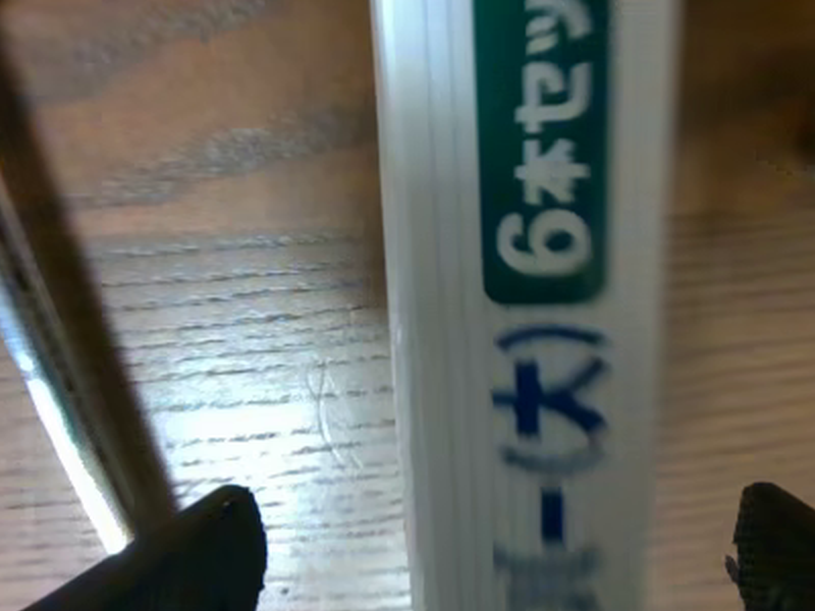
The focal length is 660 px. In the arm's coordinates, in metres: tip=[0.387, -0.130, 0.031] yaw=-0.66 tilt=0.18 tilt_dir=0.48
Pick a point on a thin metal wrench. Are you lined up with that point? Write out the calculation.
Thin metal wrench: at (123, 493)
Where the gripper would land: (471, 410)
Offset right in the picture ~ -0.072 m
Offset up in the picture ~ -0.015 m
Picture right, in the arm's axes = (cos(yaw), sin(yaw)) = (cos(-0.66), sin(-0.66)) = (0.790, -0.613)
Picture up, in the arm's axes = (-sin(yaw), cos(yaw)) = (0.613, 0.790)
Move = offset right * picture right + offset up * picture up = -0.072 * (0.790, -0.613) + (-0.015) * (0.613, 0.790) = (-0.066, 0.032) m
New position = tip + move = (0.387, -0.130) + (-0.066, 0.032) = (0.321, -0.098) m
Distance to move = sqrt((-0.066)**2 + 0.032**2) = 0.073 m
Lined up (within 0.02 m)? 0.073 >= 0.02, so no
